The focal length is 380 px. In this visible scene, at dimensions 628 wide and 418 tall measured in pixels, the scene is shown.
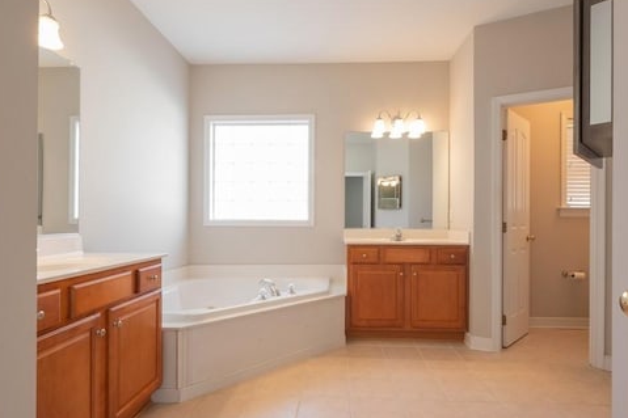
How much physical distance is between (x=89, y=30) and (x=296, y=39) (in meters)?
1.64

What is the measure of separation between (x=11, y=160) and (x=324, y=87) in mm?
3291

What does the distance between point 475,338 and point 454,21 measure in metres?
2.54

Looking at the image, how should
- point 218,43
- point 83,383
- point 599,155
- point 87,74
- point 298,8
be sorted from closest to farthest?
point 599,155 → point 83,383 → point 87,74 → point 298,8 → point 218,43

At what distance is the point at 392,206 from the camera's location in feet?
12.7

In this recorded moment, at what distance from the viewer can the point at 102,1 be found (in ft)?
8.07

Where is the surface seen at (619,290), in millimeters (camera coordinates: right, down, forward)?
(852, 227, 1055)

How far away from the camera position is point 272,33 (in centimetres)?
327

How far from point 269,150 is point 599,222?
113 inches

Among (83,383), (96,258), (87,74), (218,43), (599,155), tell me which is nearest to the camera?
(599,155)

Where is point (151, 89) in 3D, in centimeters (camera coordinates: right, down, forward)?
(-128, -94, 309)

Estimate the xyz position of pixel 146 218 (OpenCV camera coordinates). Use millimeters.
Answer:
(-1284, 74, 2967)

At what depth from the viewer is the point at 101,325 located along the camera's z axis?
5.18 feet

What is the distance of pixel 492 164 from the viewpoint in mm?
3069

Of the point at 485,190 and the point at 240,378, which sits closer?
the point at 240,378

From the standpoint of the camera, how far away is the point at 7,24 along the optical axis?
2.86 feet

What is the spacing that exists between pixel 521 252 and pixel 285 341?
220 centimetres

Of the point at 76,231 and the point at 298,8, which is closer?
the point at 76,231

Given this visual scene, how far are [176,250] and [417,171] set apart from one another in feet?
8.06

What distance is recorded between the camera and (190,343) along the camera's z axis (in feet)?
7.25

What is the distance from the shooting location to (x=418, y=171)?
386cm

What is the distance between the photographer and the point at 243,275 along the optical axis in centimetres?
382

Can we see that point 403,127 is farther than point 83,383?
Yes
